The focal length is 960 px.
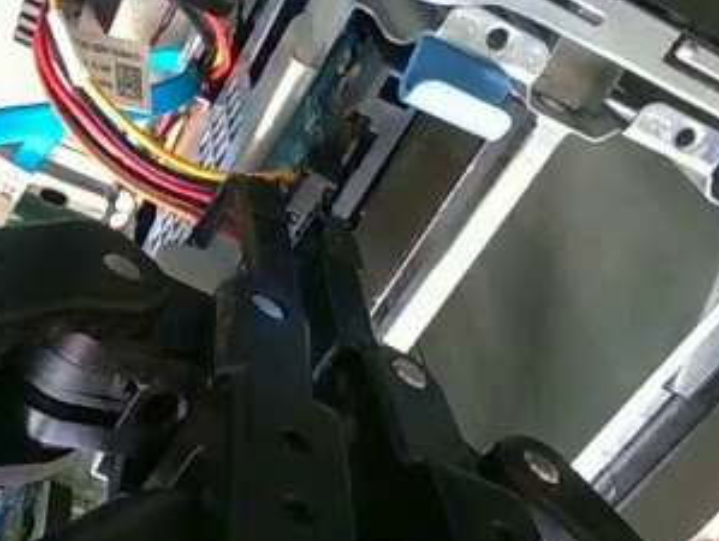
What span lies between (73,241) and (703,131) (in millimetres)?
101

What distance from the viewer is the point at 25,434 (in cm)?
10.2

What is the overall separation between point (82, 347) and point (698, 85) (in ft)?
0.309

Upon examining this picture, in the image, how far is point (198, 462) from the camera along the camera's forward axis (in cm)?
9.0

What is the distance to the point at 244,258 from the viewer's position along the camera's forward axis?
0.428 ft

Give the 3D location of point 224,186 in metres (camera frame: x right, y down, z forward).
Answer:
(-0.021, -0.013, 0.149)

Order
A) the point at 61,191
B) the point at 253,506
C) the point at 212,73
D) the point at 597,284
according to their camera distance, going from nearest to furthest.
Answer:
the point at 253,506 < the point at 212,73 < the point at 597,284 < the point at 61,191

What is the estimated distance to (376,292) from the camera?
0.569 ft

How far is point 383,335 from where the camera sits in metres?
0.176

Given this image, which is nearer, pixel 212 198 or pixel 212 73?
pixel 212 198

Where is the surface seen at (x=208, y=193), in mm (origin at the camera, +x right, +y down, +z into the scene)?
(-25, -13, 155)

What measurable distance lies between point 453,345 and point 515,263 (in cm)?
3.2

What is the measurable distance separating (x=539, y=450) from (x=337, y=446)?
0.041m

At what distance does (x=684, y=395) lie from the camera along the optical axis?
0.574 ft

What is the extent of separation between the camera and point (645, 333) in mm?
214

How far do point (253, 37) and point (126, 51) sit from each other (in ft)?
0.145

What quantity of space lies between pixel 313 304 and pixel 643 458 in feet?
0.243

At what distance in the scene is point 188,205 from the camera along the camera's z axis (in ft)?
0.512

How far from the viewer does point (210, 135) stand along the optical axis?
0.201 meters

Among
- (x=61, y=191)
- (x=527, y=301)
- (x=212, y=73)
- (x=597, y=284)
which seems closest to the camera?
(x=212, y=73)

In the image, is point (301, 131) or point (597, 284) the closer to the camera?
point (301, 131)

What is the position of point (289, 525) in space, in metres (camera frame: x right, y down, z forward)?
(-0.006, 0.021, 0.079)

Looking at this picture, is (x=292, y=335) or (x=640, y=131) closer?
(x=292, y=335)
